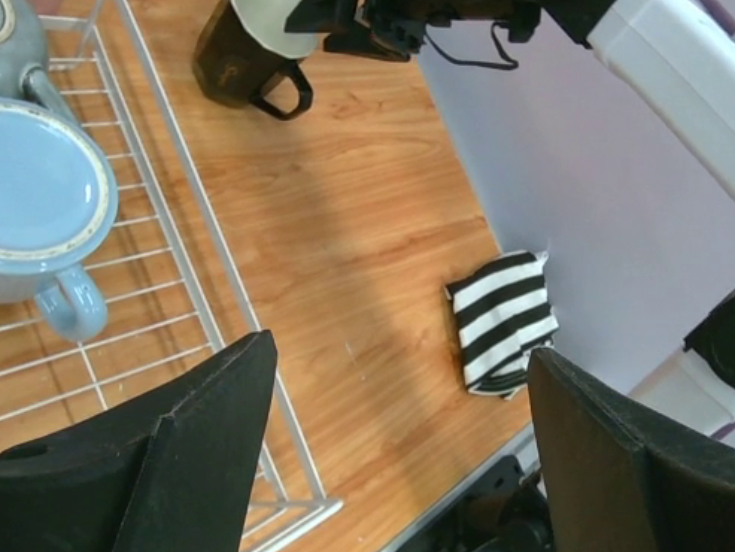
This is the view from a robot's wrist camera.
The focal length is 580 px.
The z-distance from the camera to the striped cloth at (504,321) is 0.684 m.
In camera coordinates, the light blue mug at (9,202) has a depth of 0.314 m.
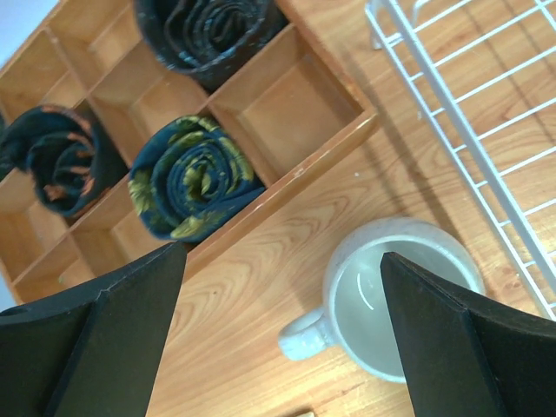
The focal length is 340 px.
The z-distance from the camera to the surface at (186,31) is 0.251 m.
In camera coordinates, the surface at (338,270) has a depth of 0.189 m.
